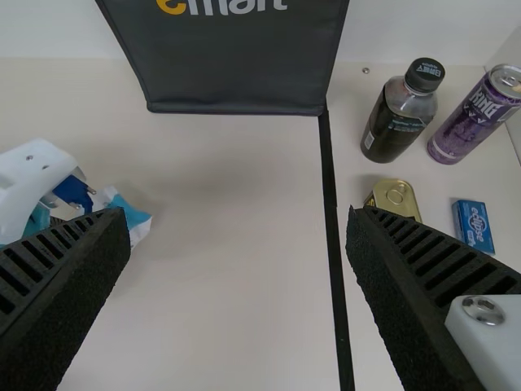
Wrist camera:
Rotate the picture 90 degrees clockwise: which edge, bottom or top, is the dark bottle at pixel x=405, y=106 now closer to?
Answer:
bottom
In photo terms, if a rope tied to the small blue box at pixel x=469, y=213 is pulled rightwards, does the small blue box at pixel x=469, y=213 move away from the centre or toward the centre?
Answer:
away from the centre
